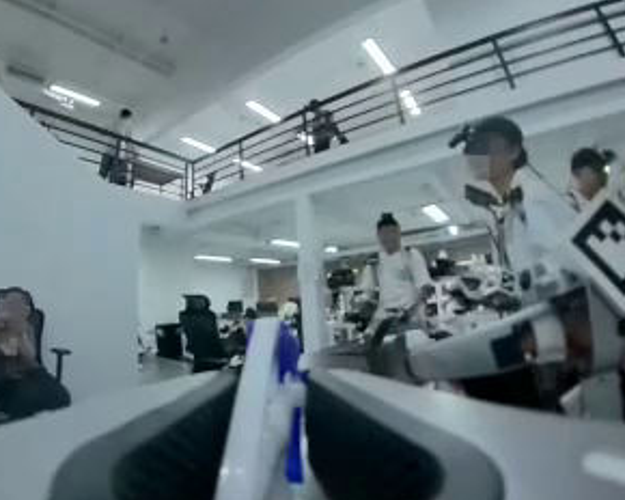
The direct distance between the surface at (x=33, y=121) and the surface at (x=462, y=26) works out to 418.7 centimeters.
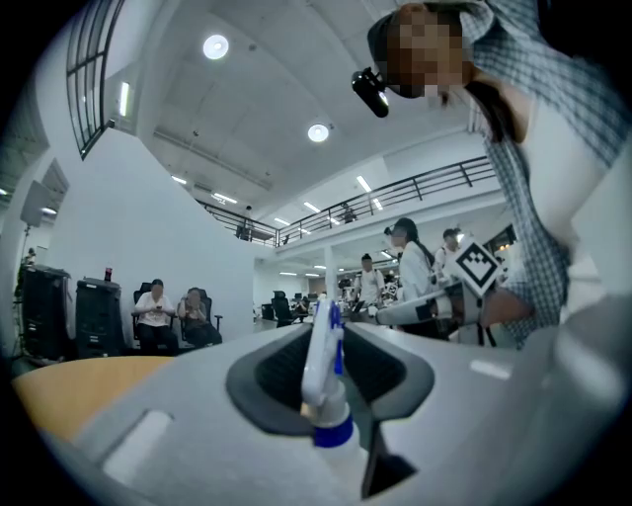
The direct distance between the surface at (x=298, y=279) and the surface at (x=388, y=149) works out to 499.5 centimeters.
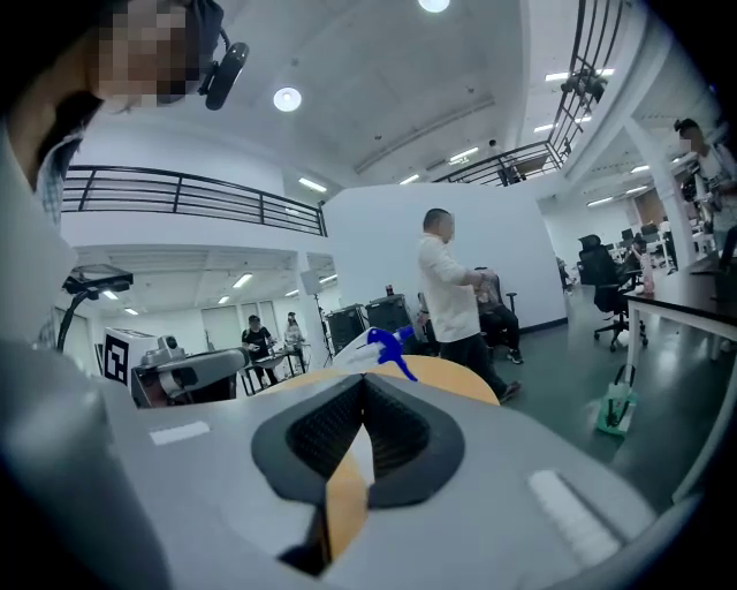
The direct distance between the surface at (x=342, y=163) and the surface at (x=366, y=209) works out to 236.9 centimeters.
